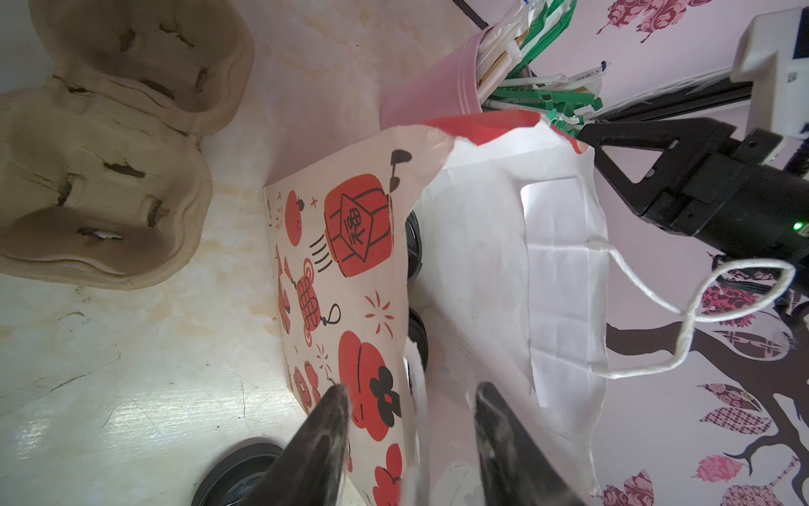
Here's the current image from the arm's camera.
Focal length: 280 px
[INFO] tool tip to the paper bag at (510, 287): 14.8 cm
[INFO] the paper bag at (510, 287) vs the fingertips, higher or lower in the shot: higher
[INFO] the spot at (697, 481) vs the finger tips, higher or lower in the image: lower
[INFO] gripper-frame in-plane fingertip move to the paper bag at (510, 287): right 8.0 cm and down 4.0 cm
